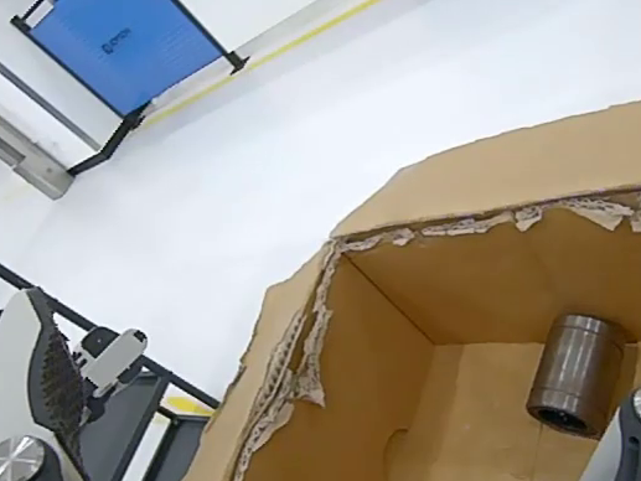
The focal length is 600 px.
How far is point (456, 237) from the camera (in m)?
0.399
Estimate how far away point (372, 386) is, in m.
0.456
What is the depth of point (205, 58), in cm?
403.0
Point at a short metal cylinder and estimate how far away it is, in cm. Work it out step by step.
Location: (583, 360)
Edges: (539, 361), (615, 385)
Apparent size = sqrt((615 - 539)**2 + (385 - 361)**2) = 80 px
Real size ~ 5.3 cm
Distance from the camera = focal length * real size / apparent size = 600 * 5.3 / 80 = 39.8 cm
